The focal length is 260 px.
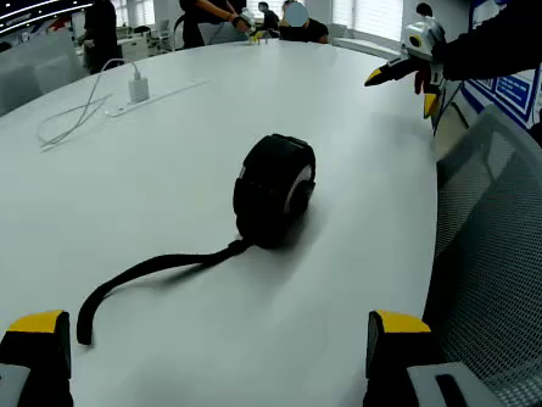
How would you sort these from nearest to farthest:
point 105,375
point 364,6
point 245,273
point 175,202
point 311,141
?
point 105,375 < point 245,273 < point 175,202 < point 311,141 < point 364,6

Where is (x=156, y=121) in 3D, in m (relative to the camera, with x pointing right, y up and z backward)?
(-0.203, 0.150, -0.416)

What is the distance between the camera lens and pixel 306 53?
1.16 meters

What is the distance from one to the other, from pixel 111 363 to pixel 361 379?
17.5cm

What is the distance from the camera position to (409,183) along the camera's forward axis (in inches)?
13.10

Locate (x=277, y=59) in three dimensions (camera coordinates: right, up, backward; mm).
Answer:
(45, 590, -948)

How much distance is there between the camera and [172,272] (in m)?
0.20

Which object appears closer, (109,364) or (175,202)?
(109,364)

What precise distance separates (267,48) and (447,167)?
3.820 feet

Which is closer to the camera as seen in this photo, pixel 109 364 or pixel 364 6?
pixel 109 364

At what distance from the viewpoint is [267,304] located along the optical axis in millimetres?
185

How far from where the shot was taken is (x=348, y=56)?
4.150ft

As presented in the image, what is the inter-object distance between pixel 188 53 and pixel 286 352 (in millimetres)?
1284

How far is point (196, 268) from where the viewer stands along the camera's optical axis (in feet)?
0.66

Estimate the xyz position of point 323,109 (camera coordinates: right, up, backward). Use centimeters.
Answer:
(11.4, 19.4, -50.9)

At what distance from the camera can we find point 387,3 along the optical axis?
3.45m

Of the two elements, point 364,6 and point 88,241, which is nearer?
point 88,241

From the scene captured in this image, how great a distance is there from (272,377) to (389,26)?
18.253 ft

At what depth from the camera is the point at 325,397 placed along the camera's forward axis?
13.3 cm

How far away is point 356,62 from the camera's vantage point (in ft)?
3.69

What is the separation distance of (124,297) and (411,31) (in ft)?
1.87

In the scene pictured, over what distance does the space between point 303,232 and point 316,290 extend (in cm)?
6.4

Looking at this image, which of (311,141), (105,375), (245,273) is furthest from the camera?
(311,141)
